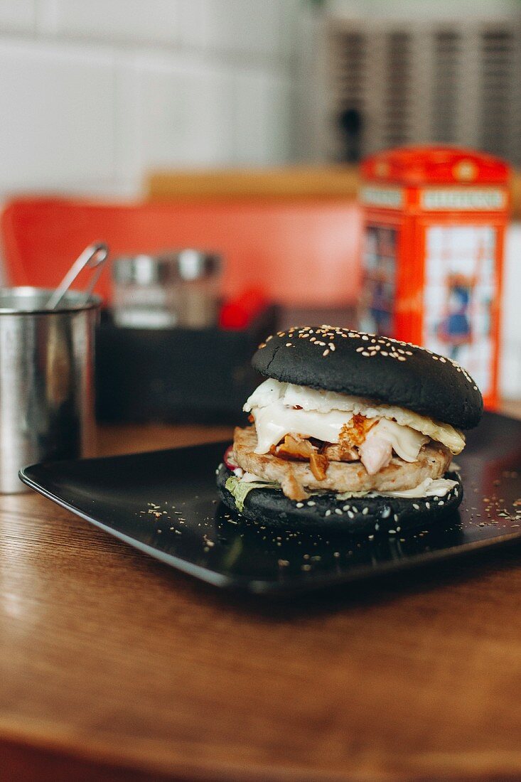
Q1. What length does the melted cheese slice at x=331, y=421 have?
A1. The overall length of the melted cheese slice at x=331, y=421 works out to 10.2 cm.

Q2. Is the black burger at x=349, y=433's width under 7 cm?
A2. No.

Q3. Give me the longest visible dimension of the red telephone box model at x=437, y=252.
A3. Measured along its longest side, the red telephone box model at x=437, y=252 is about 15.9 cm.

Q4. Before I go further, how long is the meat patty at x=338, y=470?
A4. Judging from the image, the meat patty at x=338, y=470 is about 9.4 cm long.

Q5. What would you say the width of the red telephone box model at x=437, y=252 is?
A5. Edge to edge, the red telephone box model at x=437, y=252 spans 8.4 cm.

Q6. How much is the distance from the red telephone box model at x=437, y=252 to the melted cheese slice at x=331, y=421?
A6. Taking depth into account, the red telephone box model at x=437, y=252 and the melted cheese slice at x=331, y=421 are 21.5 cm apart.

